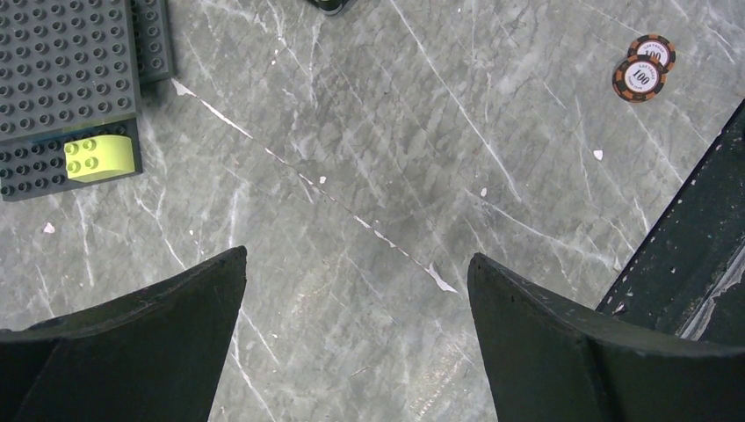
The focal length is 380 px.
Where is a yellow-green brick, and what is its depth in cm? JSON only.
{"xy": [99, 156], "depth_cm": 32.2}
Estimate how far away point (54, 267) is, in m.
0.345
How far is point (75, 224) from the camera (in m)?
0.348
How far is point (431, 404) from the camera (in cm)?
31.8
